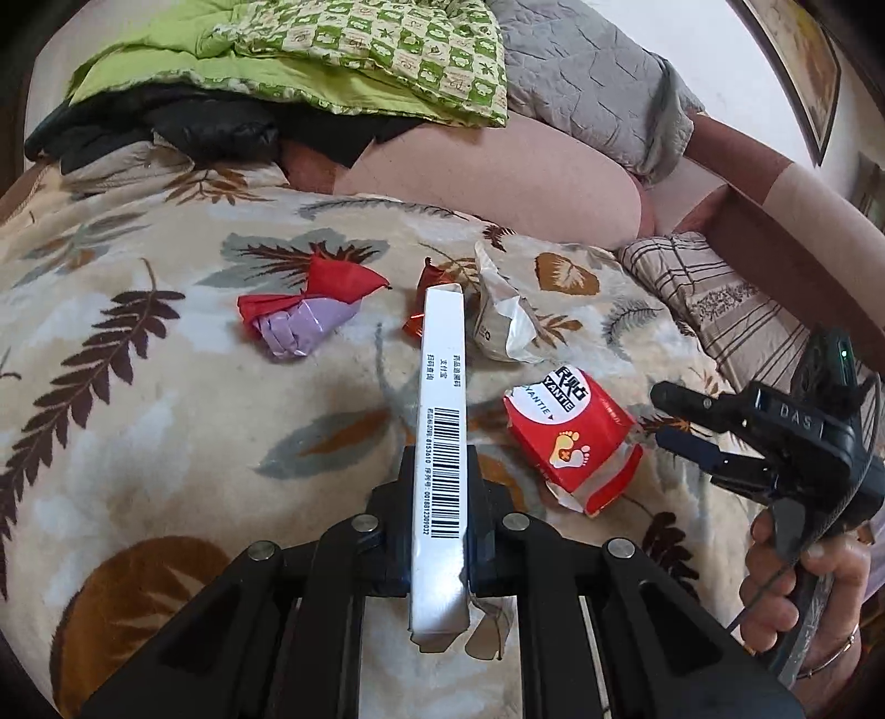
(1) How long would a straight line from the white carton located at (x=440, y=443) to the crumpled white wrapper located at (x=501, y=321) be, in cm? Digits only.
Solution: 14.7
(2) For this image, determine the depth of the white carton located at (x=440, y=443). (in cm) Digits only.
Solution: 8.8
(3) What's the minimum gripper opening that fits around the white carton located at (x=440, y=443), in cm? Digits only.
Solution: 1.4
(4) What distance separates the small red foil scrap located at (x=428, y=276) from the camera, in cm? Digits only.
Solution: 23.3
